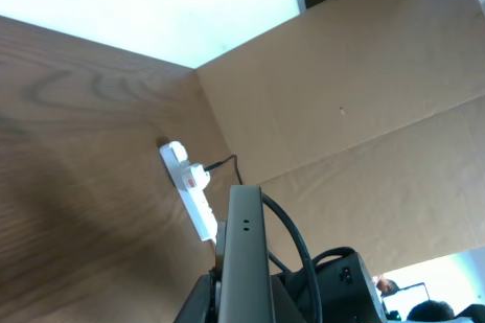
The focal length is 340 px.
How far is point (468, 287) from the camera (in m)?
3.303
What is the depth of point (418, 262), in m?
1.014
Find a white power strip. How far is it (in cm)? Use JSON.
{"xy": [190, 178], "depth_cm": 65.6}
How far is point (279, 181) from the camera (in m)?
1.070
